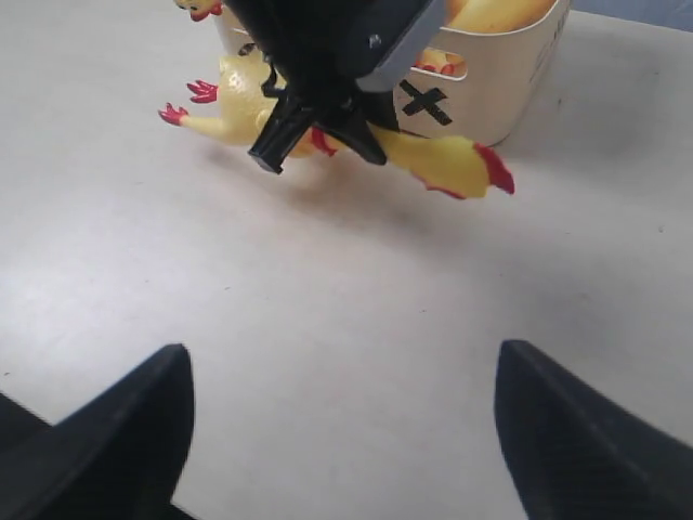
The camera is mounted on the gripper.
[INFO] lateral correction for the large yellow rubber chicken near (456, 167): right
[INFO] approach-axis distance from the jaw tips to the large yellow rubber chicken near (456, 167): 228mm
